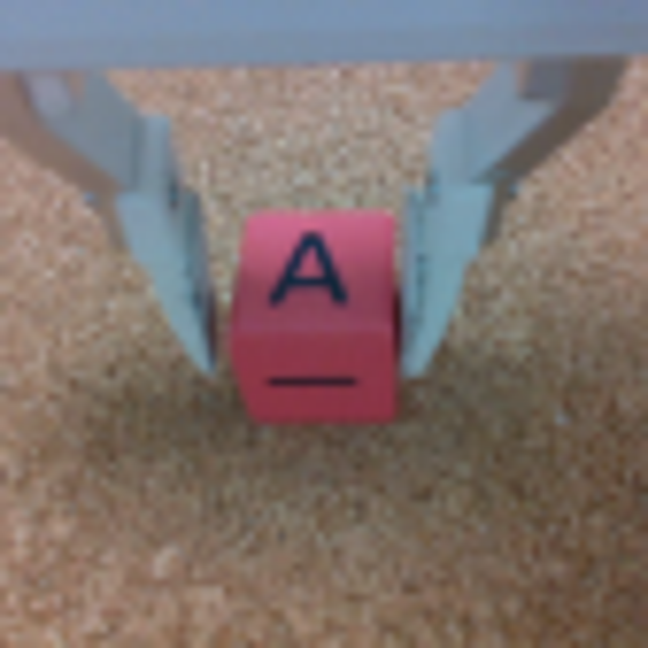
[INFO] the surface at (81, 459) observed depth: 18.6 cm
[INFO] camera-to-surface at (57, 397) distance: 19.8 cm
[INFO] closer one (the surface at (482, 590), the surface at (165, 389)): the surface at (482, 590)
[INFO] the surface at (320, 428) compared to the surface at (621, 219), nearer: the surface at (320, 428)
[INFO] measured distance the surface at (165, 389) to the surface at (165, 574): 4.7 cm
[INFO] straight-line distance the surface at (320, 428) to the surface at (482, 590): 5.0 cm
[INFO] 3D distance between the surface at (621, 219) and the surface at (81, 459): 15.2 cm
